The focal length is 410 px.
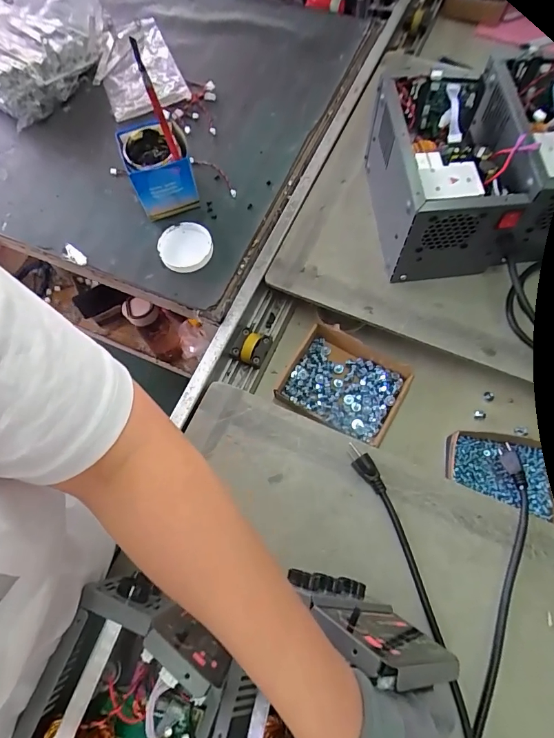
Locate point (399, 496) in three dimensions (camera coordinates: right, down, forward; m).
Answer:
(0.158, 0.163, 0.525)

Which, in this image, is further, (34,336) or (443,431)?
(443,431)

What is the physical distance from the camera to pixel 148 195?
651 millimetres

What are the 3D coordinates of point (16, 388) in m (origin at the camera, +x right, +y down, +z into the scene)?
(-0.120, 0.009, 0.189)

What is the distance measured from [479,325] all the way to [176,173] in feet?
1.672

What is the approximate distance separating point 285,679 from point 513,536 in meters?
0.383

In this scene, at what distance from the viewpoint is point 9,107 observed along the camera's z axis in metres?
0.745

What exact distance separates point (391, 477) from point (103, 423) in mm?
406

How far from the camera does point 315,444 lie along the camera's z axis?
0.552 m

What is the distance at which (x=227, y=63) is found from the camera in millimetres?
885

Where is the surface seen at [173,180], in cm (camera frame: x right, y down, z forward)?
(-16.0, -29.0, 63.0)

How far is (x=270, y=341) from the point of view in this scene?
2.100 feet

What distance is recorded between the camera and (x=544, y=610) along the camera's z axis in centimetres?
47.1

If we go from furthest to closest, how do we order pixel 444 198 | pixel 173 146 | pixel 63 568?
1. pixel 173 146
2. pixel 444 198
3. pixel 63 568

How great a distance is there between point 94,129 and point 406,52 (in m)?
0.654

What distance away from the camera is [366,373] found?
25.72 inches

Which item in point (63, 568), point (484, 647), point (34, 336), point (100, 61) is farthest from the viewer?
point (100, 61)

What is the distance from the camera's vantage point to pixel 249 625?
25.2cm

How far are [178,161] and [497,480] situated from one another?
2.153ft

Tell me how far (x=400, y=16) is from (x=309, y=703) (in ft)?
3.954

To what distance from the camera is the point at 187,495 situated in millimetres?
246

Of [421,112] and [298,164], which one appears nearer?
[421,112]

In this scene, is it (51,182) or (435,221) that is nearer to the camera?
(435,221)
